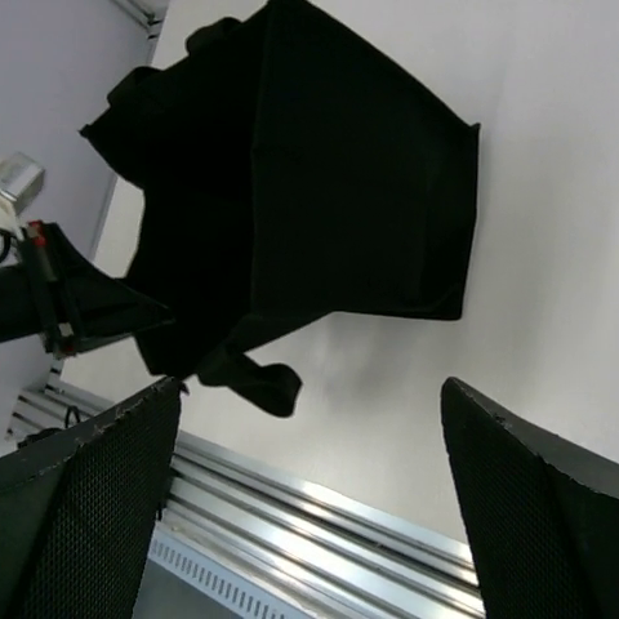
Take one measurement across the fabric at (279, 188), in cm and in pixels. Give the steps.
Real span ≈ 22.8 cm
Opposite edges: (192, 35), (349, 311)
Span in the image = √((349 − 192)² + (311 − 35)²) = 318 px
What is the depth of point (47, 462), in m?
0.08
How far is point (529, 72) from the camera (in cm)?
52.5
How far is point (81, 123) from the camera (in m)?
0.91
